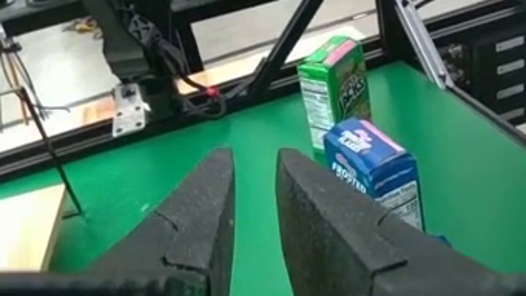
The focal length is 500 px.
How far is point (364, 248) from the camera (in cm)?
6.3
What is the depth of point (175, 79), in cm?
74.5
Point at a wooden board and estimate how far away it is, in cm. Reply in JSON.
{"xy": [0, 241], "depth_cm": 53.6}
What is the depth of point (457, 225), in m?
0.454
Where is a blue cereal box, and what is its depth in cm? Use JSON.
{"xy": [367, 159], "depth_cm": 37.5}
